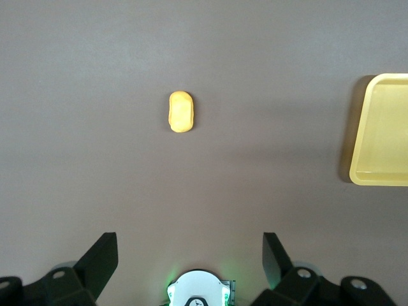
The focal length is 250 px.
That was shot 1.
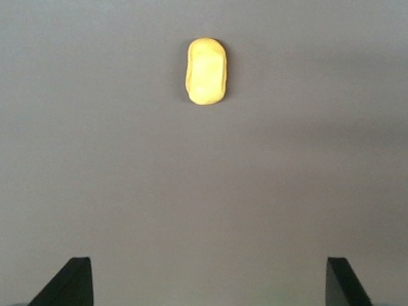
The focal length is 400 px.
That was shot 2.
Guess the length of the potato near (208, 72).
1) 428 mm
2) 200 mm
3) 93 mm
3
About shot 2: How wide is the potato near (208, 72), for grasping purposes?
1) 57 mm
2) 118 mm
1
